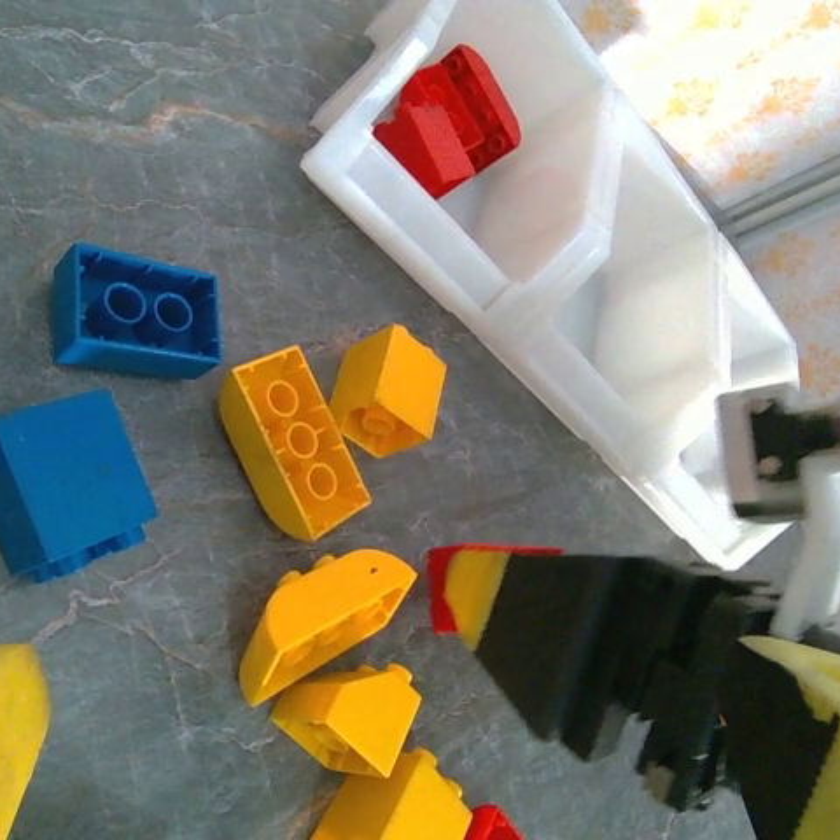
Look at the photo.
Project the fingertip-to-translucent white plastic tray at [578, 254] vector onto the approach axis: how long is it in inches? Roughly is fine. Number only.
10
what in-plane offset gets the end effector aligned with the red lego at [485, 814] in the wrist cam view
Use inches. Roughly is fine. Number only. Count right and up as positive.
[2, -7]
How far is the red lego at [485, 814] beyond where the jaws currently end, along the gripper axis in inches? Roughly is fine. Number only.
4
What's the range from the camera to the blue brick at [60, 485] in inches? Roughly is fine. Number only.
7
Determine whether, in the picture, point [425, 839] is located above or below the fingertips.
below
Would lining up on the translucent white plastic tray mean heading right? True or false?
true
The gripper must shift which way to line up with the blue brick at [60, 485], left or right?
left
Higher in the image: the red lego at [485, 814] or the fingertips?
the fingertips
